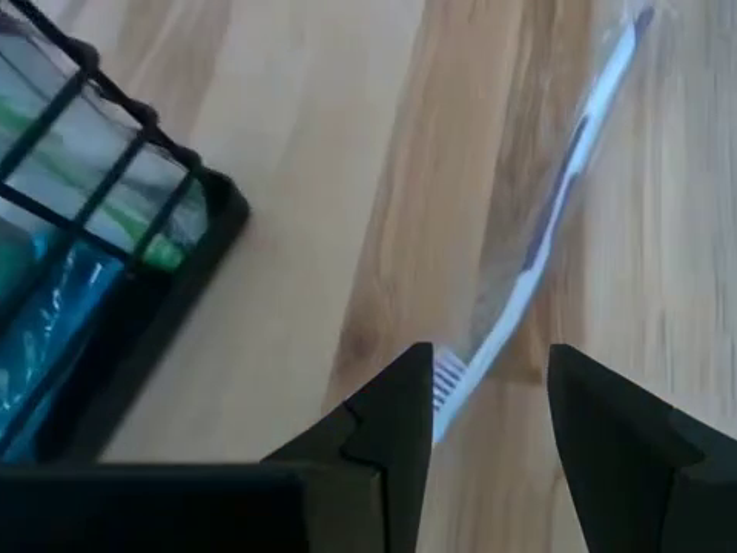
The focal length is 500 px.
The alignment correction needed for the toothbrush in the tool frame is 1 cm left and 3 cm down.
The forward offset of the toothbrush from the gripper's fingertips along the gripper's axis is 4 cm.
